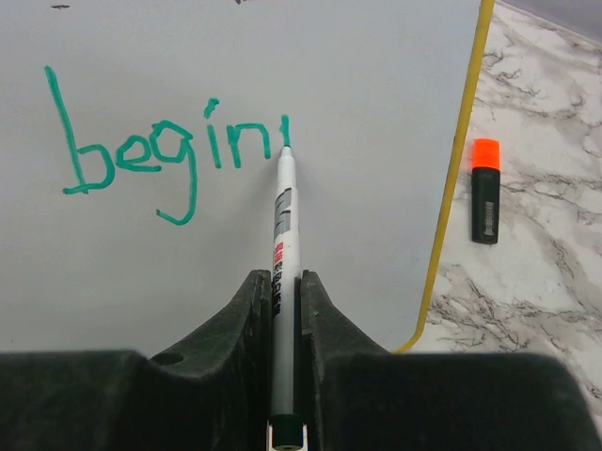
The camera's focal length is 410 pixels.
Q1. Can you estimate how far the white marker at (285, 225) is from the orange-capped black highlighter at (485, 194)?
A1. 29.4 centimeters

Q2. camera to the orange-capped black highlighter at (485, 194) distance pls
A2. 38.7 centimeters

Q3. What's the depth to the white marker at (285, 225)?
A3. 15.8 centimeters

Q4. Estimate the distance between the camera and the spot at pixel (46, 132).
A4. 16.7 centimeters

